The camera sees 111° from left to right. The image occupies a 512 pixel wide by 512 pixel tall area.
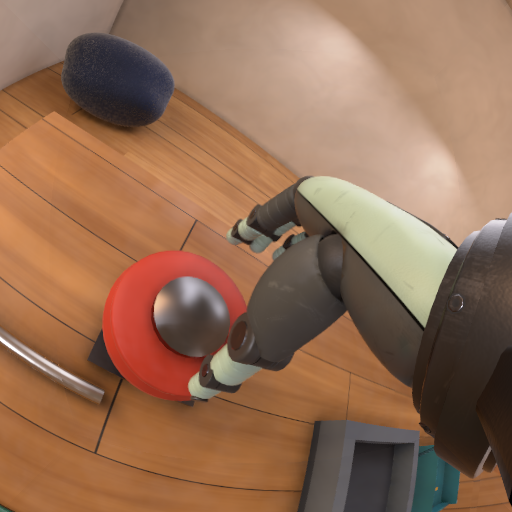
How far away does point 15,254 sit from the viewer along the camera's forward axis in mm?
184

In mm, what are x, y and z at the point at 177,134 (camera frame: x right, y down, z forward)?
(-500, -774, 1511)

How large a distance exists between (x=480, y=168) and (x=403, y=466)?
7.763 feet

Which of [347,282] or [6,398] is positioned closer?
[347,282]

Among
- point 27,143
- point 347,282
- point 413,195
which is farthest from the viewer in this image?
point 413,195

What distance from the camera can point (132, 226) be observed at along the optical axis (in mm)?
284

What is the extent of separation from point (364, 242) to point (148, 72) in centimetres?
146.5

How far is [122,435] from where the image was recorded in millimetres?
180

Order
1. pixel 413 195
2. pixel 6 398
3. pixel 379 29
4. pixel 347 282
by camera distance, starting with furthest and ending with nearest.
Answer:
pixel 413 195, pixel 379 29, pixel 6 398, pixel 347 282

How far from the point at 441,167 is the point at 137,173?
2.294 meters

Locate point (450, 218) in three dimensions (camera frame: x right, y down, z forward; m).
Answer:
(1.879, -0.362, 2.053)

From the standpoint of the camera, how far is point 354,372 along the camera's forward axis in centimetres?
40.4

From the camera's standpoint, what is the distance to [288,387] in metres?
0.314

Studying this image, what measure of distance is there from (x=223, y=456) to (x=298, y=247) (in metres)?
0.262

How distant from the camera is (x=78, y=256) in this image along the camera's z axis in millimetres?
230

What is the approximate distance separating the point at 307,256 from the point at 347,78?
194.1 centimetres

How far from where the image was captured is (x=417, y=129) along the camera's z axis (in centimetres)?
157.5

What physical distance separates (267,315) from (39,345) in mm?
224

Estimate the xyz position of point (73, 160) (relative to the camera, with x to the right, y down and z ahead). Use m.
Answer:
(-0.231, -0.121, 0.264)

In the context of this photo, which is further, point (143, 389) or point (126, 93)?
point (126, 93)

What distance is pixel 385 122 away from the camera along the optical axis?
162.1cm

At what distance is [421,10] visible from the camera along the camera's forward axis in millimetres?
911

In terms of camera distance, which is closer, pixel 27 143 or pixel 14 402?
pixel 14 402
